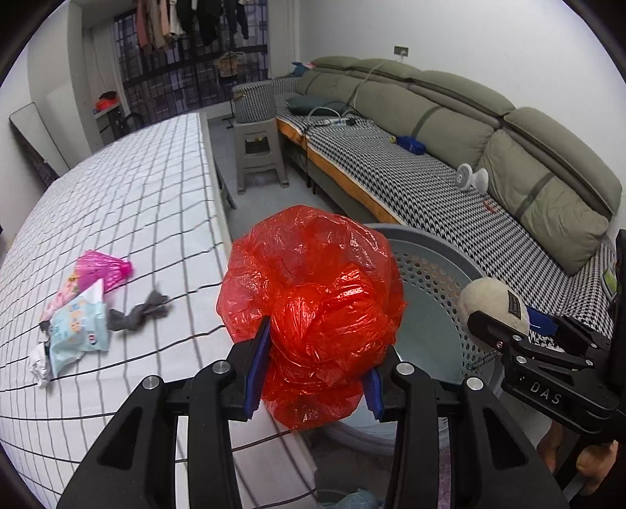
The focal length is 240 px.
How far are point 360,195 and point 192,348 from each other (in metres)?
0.910

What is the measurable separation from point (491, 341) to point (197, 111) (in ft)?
13.301

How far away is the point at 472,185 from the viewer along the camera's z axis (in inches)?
36.01

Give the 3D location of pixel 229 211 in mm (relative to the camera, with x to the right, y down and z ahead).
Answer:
(-544, -331, 1469)

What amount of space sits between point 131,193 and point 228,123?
318.0cm

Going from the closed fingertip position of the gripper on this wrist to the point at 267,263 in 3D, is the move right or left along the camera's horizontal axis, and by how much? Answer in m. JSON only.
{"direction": "left", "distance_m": 0.021}

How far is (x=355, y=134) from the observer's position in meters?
1.194

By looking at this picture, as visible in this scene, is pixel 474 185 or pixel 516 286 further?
pixel 474 185

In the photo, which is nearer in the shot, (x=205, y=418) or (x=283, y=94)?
(x=205, y=418)

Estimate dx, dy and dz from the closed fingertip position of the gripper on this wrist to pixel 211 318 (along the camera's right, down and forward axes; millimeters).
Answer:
(-84, 11, 51)

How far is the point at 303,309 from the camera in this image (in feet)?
0.281

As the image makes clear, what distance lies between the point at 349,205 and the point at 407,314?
0.867 meters

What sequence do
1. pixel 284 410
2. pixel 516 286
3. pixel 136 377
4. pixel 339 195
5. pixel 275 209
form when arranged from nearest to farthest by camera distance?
pixel 284 410 < pixel 136 377 < pixel 516 286 < pixel 339 195 < pixel 275 209

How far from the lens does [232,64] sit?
7.019 feet

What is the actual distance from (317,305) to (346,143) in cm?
117.9

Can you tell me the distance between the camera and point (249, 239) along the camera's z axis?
0.114 metres

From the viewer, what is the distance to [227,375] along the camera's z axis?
7.0 cm

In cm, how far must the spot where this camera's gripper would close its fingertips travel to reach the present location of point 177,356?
12.0

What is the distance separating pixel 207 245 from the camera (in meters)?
0.238

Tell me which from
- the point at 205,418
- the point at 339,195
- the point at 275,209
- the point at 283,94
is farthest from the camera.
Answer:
the point at 283,94

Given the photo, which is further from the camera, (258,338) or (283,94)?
(283,94)

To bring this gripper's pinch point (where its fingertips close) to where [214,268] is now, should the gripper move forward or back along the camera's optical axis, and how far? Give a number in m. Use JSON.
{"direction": "forward", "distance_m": 0.087}

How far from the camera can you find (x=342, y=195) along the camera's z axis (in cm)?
116.1

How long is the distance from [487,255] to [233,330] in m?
0.782

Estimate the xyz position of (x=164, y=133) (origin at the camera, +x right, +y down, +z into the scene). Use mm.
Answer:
(-473, -408, 571)

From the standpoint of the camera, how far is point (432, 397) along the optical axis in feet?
0.193

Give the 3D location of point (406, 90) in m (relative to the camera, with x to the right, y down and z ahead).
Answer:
(0.607, -1.124, 1.192)
